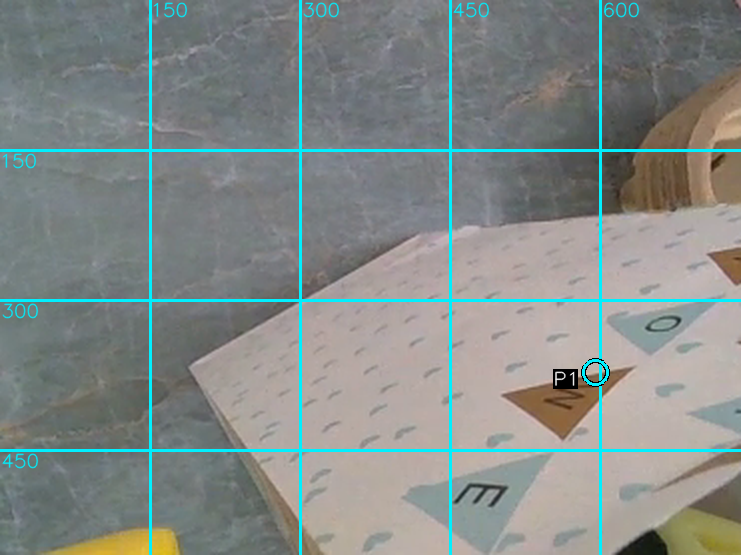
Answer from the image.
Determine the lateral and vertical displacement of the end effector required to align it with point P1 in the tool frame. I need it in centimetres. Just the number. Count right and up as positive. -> [3.0, 0.5]
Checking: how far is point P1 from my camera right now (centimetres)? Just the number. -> 11.7
